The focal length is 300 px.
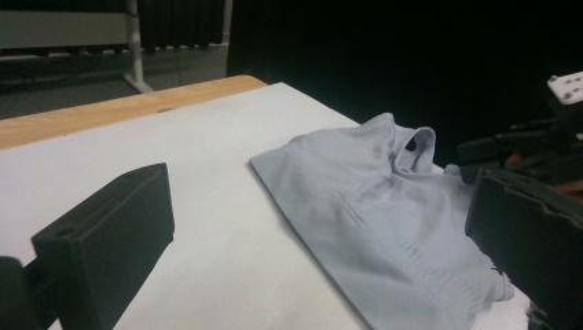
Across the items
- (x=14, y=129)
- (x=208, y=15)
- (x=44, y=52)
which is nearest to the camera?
(x=14, y=129)

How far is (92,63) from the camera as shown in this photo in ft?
6.001

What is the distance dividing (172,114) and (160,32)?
2047 millimetres

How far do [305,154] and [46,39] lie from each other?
1.595 metres

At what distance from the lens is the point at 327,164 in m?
0.387

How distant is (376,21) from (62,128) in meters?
0.838

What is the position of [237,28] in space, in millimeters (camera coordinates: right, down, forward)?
(-261, -661, 1430)

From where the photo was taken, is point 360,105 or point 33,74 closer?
point 360,105

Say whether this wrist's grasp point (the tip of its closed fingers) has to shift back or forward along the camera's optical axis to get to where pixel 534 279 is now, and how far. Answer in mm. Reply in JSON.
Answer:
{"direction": "back", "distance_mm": 43}

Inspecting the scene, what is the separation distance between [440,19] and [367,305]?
0.747m

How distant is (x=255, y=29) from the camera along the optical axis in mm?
1408

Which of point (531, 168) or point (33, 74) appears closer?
point (531, 168)

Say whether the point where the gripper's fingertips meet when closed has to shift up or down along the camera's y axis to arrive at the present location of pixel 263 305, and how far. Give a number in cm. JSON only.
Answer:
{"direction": "down", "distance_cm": 11.3}

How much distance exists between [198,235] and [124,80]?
1819mm

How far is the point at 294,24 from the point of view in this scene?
1.197m

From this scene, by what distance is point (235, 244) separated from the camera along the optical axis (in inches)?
11.24

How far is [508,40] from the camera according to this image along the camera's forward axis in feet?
2.091

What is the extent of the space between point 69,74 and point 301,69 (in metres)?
1.362

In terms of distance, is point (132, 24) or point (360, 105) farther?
point (132, 24)

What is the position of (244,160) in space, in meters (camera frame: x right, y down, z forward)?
(-0.062, -0.007, 0.392)

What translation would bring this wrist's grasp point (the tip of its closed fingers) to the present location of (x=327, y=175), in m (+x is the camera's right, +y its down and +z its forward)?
(0.035, 0.010, 0.257)

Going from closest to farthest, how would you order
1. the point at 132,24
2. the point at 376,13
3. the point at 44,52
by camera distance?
the point at 376,13
the point at 132,24
the point at 44,52

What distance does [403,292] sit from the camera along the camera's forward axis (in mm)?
286

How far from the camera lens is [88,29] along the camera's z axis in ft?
4.731

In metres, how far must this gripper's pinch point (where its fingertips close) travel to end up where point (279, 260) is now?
0.193

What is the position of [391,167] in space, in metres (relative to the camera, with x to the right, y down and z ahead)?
(0.139, 0.002, 0.416)

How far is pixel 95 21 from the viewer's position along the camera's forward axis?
144.1 cm
